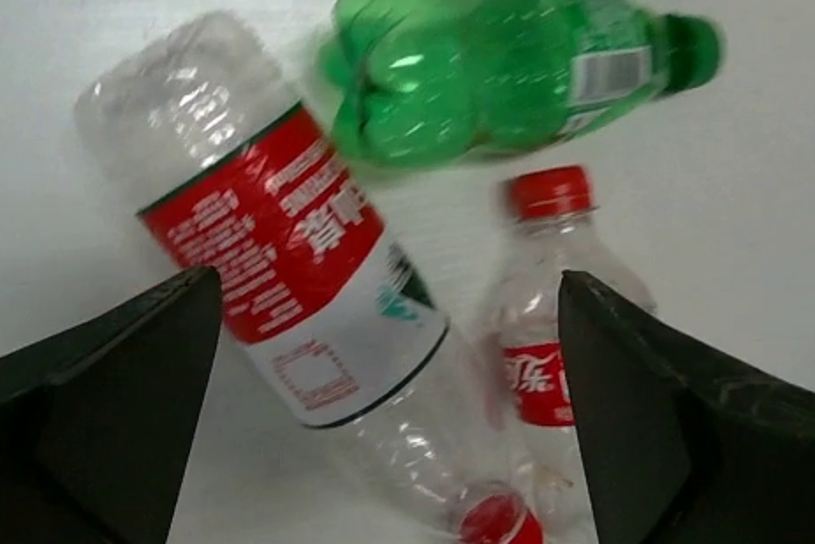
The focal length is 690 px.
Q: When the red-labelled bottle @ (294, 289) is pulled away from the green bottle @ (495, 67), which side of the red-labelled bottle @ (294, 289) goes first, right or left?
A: left
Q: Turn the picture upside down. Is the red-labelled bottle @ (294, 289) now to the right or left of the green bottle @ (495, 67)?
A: right
